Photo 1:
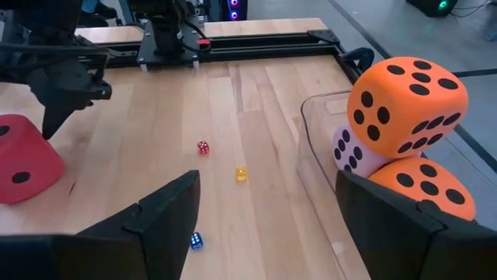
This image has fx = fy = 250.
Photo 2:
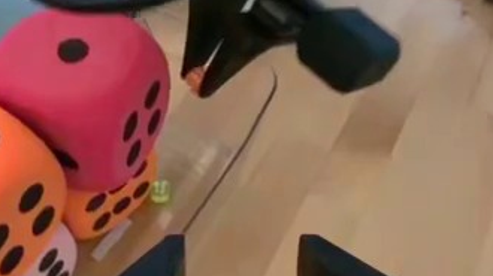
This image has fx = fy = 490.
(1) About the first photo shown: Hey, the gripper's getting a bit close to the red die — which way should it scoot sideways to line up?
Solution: left
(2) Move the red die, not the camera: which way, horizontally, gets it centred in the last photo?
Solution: right
